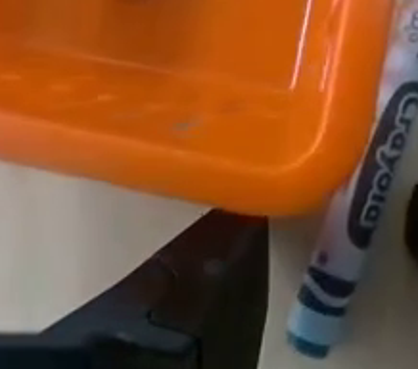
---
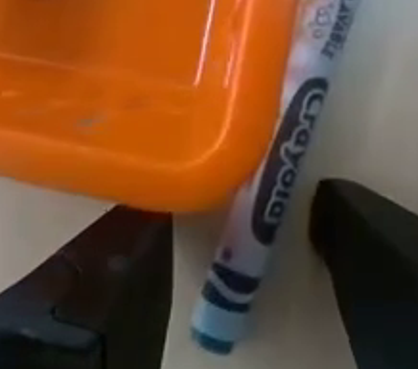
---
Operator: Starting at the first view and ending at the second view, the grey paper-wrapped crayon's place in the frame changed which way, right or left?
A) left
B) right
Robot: A
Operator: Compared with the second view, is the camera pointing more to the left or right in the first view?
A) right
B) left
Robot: B
